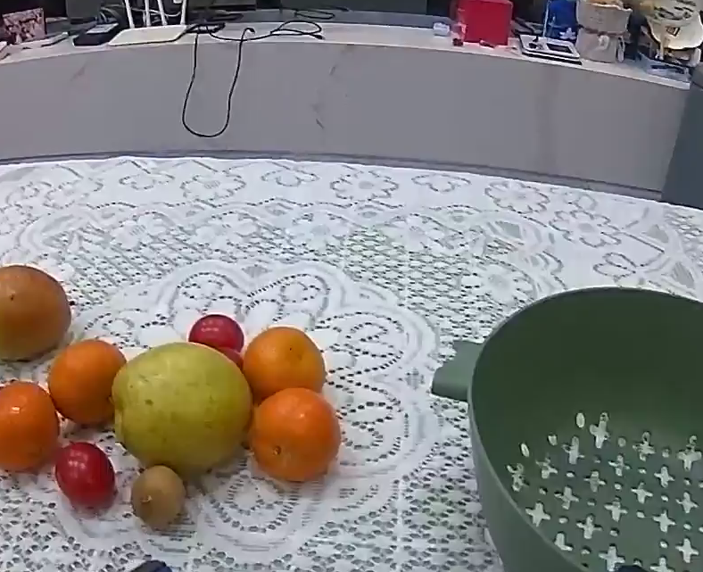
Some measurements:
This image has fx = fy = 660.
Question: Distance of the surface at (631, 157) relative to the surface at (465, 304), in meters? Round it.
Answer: 1.35 m

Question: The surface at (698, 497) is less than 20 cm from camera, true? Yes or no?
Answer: no

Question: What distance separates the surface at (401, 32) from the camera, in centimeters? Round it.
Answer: 166 cm

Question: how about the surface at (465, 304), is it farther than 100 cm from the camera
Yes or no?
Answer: no

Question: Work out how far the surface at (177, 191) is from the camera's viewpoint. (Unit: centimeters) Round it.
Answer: 60 cm

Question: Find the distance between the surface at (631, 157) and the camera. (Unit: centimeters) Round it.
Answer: 159 cm

